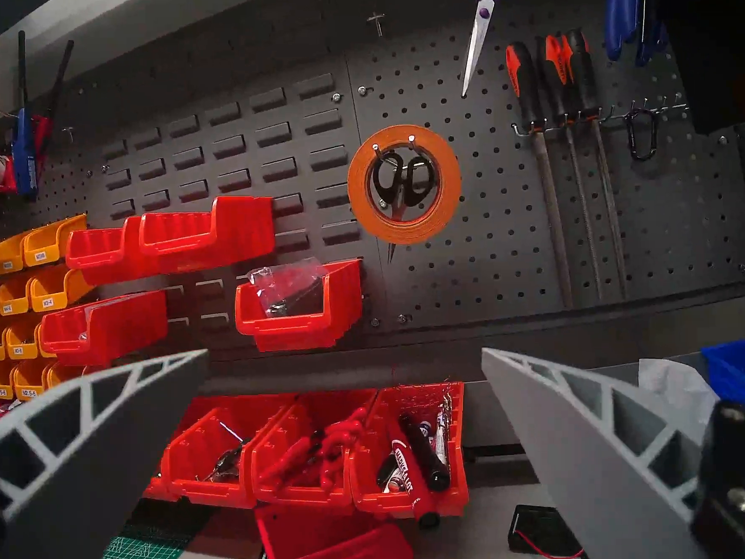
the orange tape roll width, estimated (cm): 11.1
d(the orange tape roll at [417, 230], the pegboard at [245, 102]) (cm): 33.4
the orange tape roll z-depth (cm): 40.8
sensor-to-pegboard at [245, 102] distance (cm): 57.9
